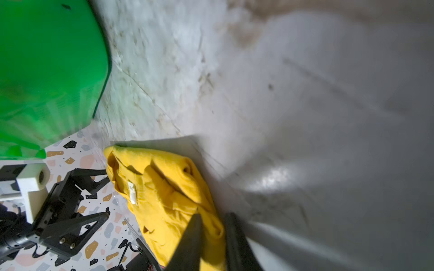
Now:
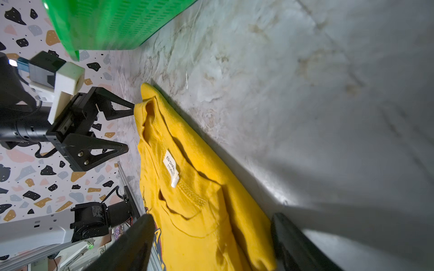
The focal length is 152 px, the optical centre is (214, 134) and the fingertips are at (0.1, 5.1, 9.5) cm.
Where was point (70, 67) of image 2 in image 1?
[31, 167]
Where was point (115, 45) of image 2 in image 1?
[76, 127]
